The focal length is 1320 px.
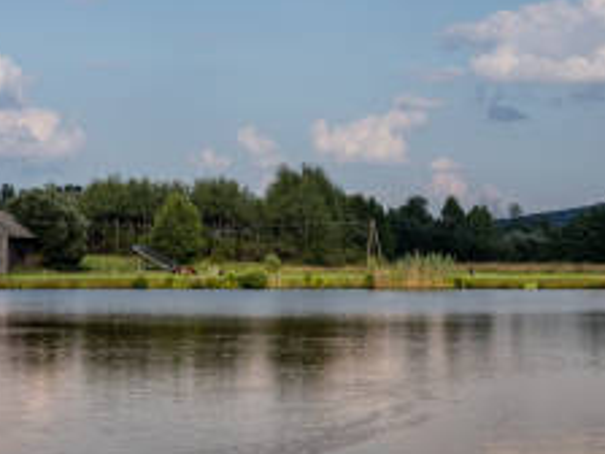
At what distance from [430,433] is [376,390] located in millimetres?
6244

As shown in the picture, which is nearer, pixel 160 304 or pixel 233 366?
pixel 233 366

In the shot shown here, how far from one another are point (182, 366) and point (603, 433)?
13927mm

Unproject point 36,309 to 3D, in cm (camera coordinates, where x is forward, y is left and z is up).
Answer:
(6378, 1269, -389)

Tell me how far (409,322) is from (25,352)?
20.0m

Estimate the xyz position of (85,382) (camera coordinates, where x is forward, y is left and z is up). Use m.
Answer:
(30.50, 4.93, -3.50)

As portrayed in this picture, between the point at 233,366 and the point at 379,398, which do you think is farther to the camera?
the point at 233,366

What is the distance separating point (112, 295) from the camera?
79.7 metres

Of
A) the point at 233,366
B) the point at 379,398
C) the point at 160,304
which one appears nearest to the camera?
the point at 379,398

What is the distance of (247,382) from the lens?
30.7m

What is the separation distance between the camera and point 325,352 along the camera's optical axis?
38.7 meters

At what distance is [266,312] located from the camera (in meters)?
61.3

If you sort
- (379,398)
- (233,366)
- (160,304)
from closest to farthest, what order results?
(379,398), (233,366), (160,304)

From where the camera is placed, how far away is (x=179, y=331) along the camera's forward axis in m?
48.3

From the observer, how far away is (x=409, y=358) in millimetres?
37529

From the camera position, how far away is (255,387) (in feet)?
97.0

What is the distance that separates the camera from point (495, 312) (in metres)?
63.4

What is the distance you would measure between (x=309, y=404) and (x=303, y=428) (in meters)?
3.30

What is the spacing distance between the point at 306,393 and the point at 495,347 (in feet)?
47.9

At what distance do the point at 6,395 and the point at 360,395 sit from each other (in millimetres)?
7383

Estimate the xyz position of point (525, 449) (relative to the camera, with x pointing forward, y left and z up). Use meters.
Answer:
(21.48, -3.55, -3.53)

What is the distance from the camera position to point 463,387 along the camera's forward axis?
3040 cm

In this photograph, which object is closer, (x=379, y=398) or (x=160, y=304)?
(x=379, y=398)
